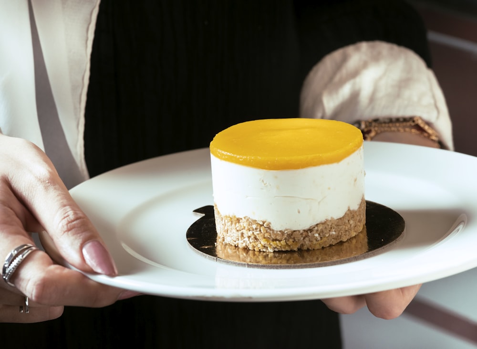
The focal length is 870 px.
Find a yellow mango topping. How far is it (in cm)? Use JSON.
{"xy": [286, 143], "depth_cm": 45.5}
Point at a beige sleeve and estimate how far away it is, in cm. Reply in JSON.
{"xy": [374, 87], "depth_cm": 64.3}
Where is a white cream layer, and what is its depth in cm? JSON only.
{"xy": [289, 192], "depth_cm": 44.7}
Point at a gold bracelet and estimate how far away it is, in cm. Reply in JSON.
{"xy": [398, 128], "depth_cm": 62.2}
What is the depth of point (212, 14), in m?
0.62
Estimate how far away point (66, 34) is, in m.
0.54
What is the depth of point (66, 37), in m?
0.54
